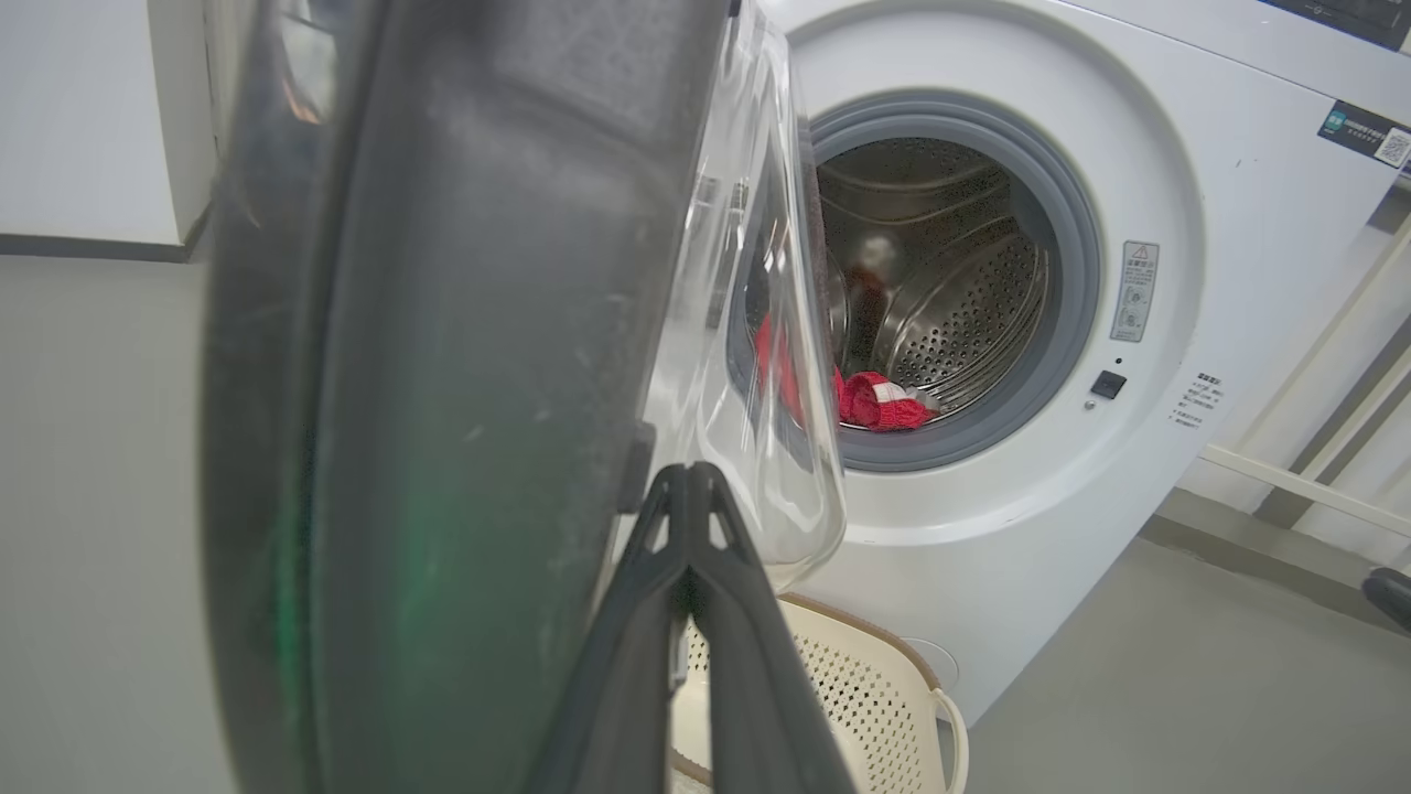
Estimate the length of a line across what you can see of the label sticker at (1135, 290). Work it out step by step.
Real span ≈ 7.7 cm
Edges: (1127, 341), (1143, 242)
Span in pixels = √((1143 - 1127)² + (341 - 242)²) = 100 px
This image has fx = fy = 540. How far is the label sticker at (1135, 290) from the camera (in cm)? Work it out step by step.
Depth = focal length × real span / span in pixels = 540 × 7.7 / 100 = 41.6 cm
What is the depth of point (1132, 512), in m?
0.456
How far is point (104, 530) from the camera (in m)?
0.533
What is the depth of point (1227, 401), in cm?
40.3
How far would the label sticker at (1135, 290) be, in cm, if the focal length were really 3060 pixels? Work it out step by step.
Depth = focal length × real span / span in pixels = 3060 × 7.7 / 100 = 235.6 cm
